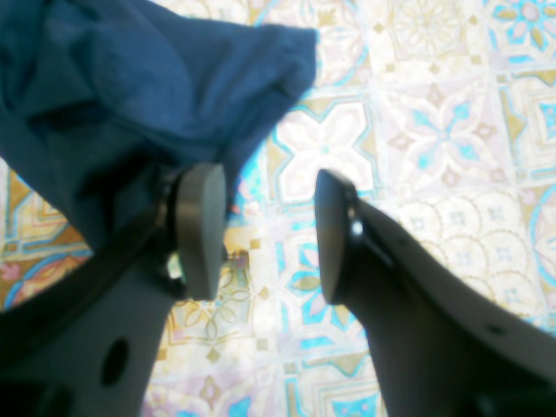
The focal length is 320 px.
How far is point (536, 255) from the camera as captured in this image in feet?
0.758

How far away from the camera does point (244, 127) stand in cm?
22.6

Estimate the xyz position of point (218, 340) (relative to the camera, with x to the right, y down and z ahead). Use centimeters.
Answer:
(-3.9, 8.7, 20.7)

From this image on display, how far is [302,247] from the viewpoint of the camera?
0.219m

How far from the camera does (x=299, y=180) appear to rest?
225 mm

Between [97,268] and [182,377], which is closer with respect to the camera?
[97,268]

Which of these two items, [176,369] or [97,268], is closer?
[97,268]

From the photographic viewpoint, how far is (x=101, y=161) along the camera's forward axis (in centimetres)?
20.4

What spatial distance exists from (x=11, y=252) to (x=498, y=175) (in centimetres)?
34.5

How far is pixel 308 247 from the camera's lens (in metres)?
0.219

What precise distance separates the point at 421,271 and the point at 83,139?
0.219m

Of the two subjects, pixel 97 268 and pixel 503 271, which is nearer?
pixel 97 268

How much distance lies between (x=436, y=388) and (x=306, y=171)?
176mm

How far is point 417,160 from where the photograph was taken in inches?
9.21

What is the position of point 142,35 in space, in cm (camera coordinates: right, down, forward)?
(-9.5, -12.2, 21.8)

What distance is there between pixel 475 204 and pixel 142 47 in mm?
260

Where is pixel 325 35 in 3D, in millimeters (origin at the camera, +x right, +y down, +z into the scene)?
(35, -130, 241)

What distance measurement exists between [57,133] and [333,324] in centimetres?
22.6

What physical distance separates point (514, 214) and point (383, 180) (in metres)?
0.097

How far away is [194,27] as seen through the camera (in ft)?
0.757

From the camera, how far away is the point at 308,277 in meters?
0.217
